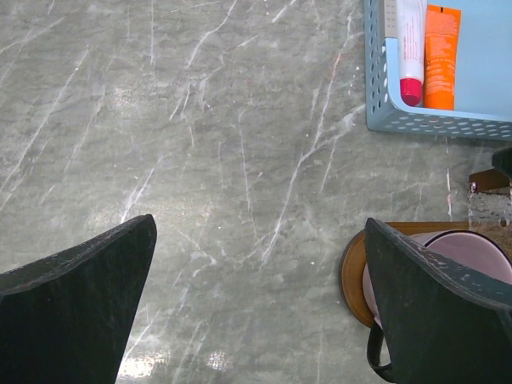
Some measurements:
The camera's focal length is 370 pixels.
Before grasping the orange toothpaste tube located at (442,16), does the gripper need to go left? No.
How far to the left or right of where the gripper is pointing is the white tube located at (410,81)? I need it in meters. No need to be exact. Maybe 0.14m to the right.
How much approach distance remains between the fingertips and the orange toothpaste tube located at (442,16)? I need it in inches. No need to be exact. 13in.
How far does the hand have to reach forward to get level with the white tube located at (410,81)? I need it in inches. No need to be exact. Roughly 9in.
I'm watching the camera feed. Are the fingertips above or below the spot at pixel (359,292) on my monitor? In the picture, the fingertips are above the spot at pixel (359,292).
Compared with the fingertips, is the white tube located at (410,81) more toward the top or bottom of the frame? The white tube located at (410,81) is nearer the top of the frame than the fingertips.
